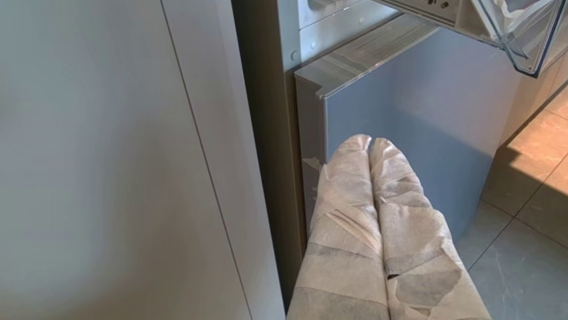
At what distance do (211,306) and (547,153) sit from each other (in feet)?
4.460

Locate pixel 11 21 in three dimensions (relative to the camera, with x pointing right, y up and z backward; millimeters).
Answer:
(-176, 89, -305)

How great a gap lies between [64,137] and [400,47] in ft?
1.183

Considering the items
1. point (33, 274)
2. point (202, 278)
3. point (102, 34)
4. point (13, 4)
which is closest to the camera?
point (13, 4)

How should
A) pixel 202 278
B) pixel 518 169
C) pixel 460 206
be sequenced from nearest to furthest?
1. pixel 202 278
2. pixel 460 206
3. pixel 518 169

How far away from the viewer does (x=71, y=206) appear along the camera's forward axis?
1.314 feet

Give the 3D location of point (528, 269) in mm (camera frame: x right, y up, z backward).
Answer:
(685, -307, -1139)

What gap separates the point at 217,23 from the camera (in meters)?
0.414

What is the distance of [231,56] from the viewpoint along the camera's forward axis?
1.464 feet

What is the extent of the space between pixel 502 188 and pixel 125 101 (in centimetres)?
130.5

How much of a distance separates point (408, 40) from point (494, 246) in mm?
926

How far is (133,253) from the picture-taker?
18.82 inches

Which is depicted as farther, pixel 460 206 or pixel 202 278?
pixel 460 206

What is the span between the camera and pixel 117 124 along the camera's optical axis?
1.289 feet

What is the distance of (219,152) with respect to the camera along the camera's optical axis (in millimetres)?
498

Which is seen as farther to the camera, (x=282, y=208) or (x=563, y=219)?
(x=563, y=219)

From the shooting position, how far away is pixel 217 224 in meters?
0.556

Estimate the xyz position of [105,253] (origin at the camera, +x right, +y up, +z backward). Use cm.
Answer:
(-17.7, -9.4, -45.1)

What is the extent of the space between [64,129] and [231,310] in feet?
1.369

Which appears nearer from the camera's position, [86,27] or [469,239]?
[86,27]

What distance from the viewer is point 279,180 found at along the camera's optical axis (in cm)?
59.6

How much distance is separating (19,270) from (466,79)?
627 millimetres

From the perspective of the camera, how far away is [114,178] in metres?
0.417
